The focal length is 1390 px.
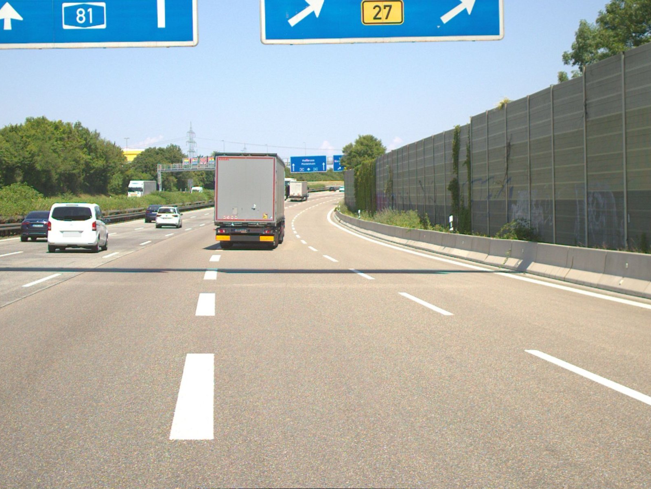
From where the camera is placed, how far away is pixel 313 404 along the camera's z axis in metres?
11.4

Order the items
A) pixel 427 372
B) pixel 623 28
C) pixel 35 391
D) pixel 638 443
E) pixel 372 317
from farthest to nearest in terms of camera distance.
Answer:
pixel 623 28, pixel 372 317, pixel 427 372, pixel 35 391, pixel 638 443

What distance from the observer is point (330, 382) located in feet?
42.1

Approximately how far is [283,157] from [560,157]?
1456cm

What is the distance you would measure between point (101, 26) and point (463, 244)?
884 inches

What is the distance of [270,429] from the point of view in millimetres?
10026

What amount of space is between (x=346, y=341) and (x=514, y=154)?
36.4 meters

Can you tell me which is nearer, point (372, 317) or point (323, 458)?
point (323, 458)

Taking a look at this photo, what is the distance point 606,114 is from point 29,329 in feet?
79.8

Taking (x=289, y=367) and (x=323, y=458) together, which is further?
(x=289, y=367)

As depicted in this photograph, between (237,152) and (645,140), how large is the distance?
23.9 m

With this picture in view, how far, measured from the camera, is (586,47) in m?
72.2

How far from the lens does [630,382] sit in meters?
13.3

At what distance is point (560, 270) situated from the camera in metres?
36.0

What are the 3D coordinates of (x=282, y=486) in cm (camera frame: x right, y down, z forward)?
(-25, 136, 788)

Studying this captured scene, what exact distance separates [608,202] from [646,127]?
432 cm

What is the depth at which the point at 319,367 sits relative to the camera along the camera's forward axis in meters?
14.1

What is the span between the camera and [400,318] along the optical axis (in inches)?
829

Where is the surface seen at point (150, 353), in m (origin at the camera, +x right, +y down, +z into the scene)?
(-1.93, 1.19, 15.31)

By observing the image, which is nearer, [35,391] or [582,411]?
[582,411]

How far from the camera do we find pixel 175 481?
8093mm

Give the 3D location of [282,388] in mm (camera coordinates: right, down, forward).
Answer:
(-384, 1265, 12353)

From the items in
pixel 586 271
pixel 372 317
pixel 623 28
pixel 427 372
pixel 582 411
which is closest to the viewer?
pixel 582 411
